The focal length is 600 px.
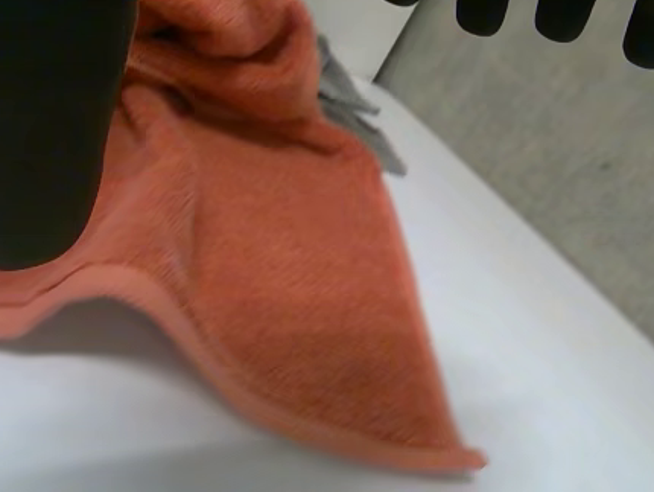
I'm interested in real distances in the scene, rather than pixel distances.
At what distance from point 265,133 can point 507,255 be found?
24.5 centimetres

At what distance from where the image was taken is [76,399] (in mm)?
220

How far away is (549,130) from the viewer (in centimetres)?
63.7

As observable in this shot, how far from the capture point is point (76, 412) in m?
0.217

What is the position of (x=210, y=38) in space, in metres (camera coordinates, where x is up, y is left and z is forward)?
(0.121, 0.068, 0.352)

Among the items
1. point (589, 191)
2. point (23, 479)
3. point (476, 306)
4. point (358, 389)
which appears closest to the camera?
point (23, 479)

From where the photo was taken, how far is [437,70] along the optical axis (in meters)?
0.769

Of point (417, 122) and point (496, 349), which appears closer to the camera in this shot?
point (496, 349)

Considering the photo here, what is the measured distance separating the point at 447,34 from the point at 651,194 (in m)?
0.348

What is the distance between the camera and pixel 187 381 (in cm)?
25.0

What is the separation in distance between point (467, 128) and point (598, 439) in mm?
450

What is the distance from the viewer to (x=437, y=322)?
1.227 feet

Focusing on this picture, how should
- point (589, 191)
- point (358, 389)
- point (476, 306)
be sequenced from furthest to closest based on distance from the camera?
1. point (589, 191)
2. point (476, 306)
3. point (358, 389)

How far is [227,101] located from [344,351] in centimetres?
19.3

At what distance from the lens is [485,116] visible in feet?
2.311

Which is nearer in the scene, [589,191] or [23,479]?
[23,479]

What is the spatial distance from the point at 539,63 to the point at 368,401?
51.6cm

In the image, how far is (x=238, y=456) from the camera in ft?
0.761

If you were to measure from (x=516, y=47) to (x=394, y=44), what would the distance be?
0.201 m

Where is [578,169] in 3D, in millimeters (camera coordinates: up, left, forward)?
(80, -265, 608)

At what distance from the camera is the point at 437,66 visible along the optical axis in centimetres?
77.0

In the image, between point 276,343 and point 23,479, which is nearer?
point 23,479

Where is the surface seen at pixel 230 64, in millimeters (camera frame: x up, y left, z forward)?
(113, 60, 375)
